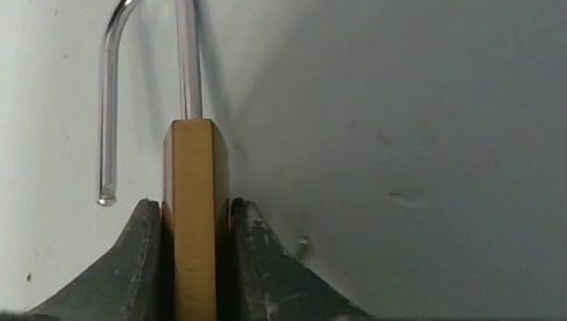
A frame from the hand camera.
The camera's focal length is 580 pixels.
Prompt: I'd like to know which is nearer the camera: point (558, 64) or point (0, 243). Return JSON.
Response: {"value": "point (558, 64)"}

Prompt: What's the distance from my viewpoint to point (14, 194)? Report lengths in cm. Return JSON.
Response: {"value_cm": 30.8}

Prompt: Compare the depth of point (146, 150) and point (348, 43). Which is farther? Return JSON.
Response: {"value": "point (146, 150)"}

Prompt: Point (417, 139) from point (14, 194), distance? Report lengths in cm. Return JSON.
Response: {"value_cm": 25.4}

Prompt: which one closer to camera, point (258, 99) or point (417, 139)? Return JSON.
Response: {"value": "point (417, 139)"}

